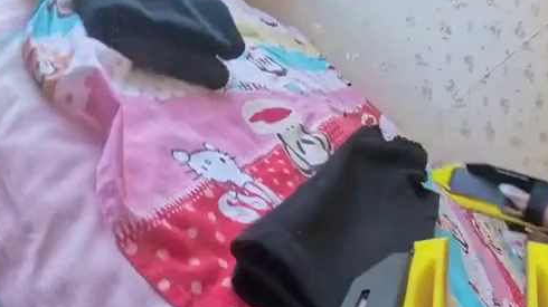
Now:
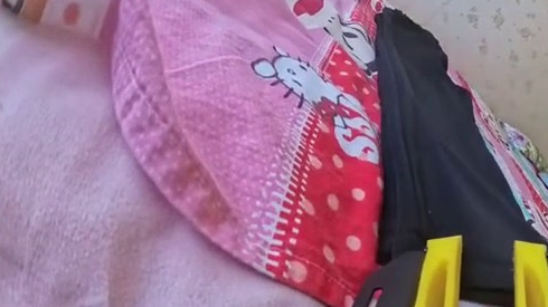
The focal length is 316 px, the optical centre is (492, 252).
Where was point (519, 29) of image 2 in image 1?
[509, 138]
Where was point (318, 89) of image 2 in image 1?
[227, 175]
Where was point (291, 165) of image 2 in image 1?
[165, 213]
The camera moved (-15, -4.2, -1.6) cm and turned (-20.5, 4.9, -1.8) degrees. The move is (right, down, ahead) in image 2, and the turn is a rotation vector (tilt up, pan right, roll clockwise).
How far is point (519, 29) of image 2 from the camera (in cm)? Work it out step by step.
Same point in image 1: (509, 138)
Lens distortion: too large to triangulate
Depth ≈ 136.1 cm
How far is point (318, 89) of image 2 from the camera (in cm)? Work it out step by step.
Same point in image 1: (227, 175)
Lens distortion: too large to triangulate
Depth ≈ 19.2 cm
